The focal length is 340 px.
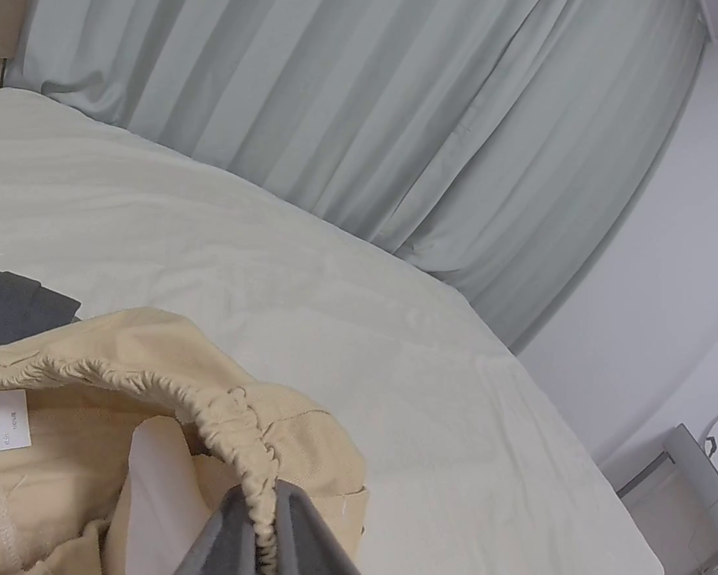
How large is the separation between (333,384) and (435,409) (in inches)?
8.05

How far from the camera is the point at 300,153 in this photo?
1076 millimetres

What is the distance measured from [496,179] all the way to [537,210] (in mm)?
351

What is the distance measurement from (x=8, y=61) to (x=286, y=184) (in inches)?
36.95

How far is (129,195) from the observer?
458 millimetres

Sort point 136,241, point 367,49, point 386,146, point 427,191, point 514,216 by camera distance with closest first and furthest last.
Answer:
point 136,241 < point 367,49 < point 386,146 < point 427,191 < point 514,216

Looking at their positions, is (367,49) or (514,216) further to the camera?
(514,216)

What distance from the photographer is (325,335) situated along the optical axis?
1.605 ft

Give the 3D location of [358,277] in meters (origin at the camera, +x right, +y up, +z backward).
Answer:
(0.000, 0.024, -0.842)

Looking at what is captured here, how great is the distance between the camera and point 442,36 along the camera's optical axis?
1.025m

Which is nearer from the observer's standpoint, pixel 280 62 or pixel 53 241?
pixel 53 241

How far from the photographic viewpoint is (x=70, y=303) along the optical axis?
197 mm

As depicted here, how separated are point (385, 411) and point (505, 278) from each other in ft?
5.148

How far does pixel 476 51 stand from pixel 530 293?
4.216 ft

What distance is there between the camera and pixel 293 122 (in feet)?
3.304

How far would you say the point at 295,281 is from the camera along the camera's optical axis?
0.584 m

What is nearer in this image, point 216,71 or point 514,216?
point 216,71

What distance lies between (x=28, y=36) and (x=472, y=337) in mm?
1546

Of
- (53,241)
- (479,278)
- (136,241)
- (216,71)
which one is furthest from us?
(479,278)

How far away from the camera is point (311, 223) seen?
103.9cm

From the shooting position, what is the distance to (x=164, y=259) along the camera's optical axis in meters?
0.381

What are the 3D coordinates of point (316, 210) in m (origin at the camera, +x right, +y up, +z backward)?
(-0.146, 0.274, -1.205)

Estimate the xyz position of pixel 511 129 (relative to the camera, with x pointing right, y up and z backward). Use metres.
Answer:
(0.635, 0.623, -1.313)
